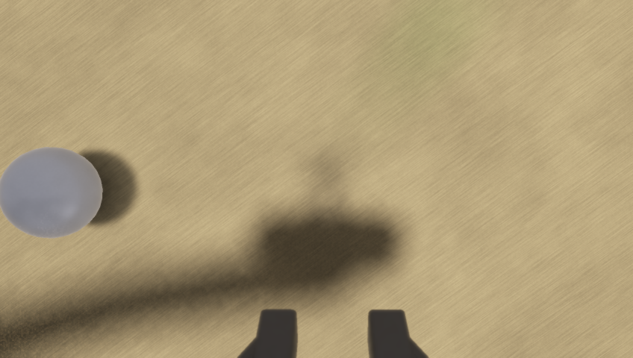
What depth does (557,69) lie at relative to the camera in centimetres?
22.0

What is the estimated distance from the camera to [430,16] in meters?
0.221

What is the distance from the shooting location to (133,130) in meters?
0.225

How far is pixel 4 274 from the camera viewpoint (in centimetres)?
22.9

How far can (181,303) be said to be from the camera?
8.95 inches

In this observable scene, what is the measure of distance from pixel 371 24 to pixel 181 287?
0.507 feet

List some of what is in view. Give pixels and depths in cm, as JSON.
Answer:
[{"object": "ball", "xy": [50, 192], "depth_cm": 18.9}]

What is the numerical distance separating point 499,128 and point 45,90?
21.6 cm

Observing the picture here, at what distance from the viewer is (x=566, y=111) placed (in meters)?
0.221

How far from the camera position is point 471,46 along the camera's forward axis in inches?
8.69

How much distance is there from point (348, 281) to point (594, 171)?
126 millimetres

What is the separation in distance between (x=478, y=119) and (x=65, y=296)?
21.5 centimetres

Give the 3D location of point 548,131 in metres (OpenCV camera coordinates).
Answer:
(0.109, -0.022, 0.221)

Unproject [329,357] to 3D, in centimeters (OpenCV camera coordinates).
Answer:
(0.6, 8.6, 22.7)

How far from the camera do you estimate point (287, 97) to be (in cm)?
22.3
